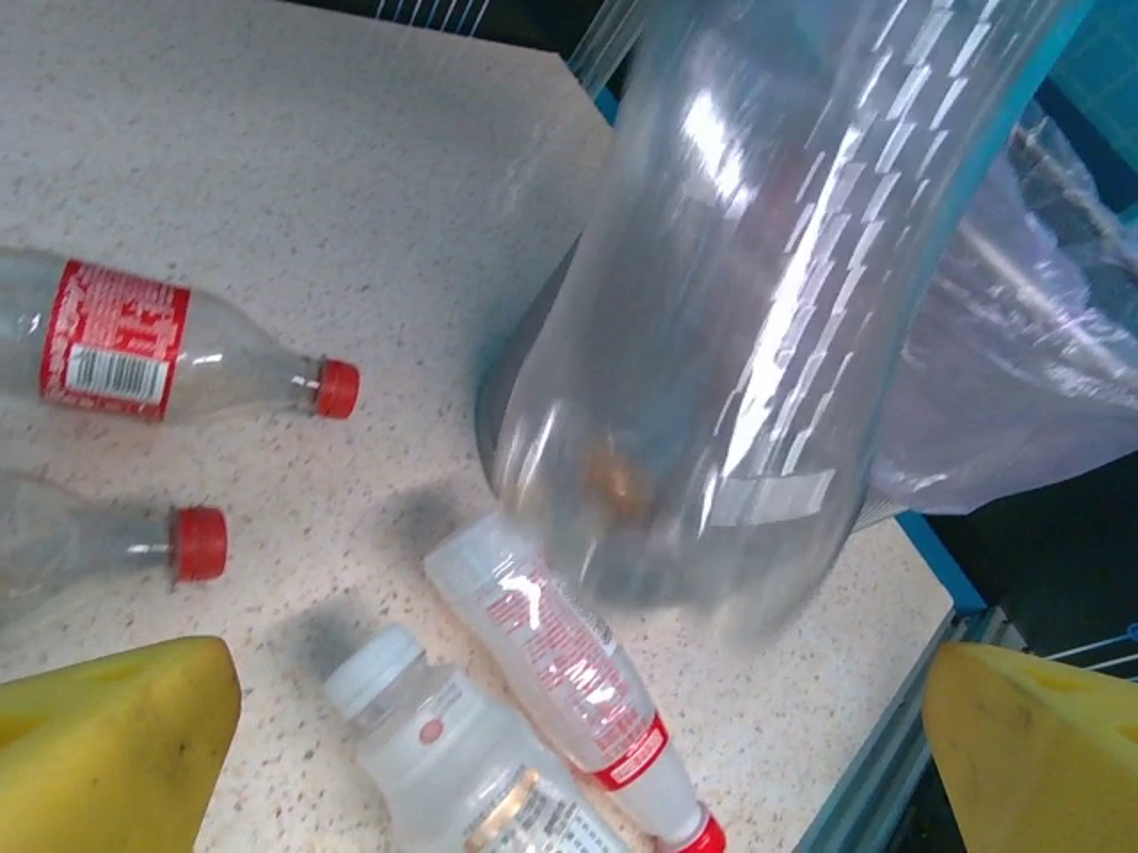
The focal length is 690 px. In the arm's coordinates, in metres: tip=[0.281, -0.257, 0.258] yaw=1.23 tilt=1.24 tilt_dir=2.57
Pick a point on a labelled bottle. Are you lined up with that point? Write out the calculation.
Labelled bottle: at (100, 338)
Going straight down, the gripper lands: below the picture
Offset right in the picture ≈ -0.109 m
Offset up in the picture ≈ 0.165 m
Picture right, in the arm's axes = (cos(yaw), sin(yaw)) = (cos(1.23), sin(1.23)) = (0.334, 0.942)
Picture up, in the arm's axes = (-sin(yaw), cos(yaw)) = (-0.942, 0.334)
Move = offset right × picture right + offset up × picture up = -0.109 × (0.334, 0.942) + 0.165 × (-0.942, 0.334) = (-0.192, -0.048) m
Target = tip + move = (0.281, -0.257) + (-0.192, -0.048) = (0.089, -0.305) m
Length of the move = √((-0.192)² + (-0.048)²) = 0.198 m
Lined up (within 0.02 m)? 0.198 ≥ 0.02, so no
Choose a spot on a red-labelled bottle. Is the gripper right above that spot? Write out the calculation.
Red-labelled bottle: at (61, 537)
Going straight down, the gripper lands: below the picture
Offset right in the picture ≈ -0.089 m
Offset up in the picture ≈ 0.086 m
Picture right, in the arm's axes = (cos(yaw), sin(yaw)) = (cos(1.23), sin(1.23)) = (0.334, 0.942)
Picture up, in the arm's axes = (-sin(yaw), cos(yaw)) = (-0.942, 0.334)
Move = offset right × picture right + offset up × picture up = -0.089 × (0.334, 0.942) + 0.086 × (-0.942, 0.334) = (-0.111, -0.055) m
Target = tip + move = (0.281, -0.257) + (-0.111, -0.055) = (0.170, -0.312) m
Length of the move = √((-0.111)² + (-0.055)²) = 0.124 m
Lined up (within 0.02 m)? 0.124 ≥ 0.02, so no
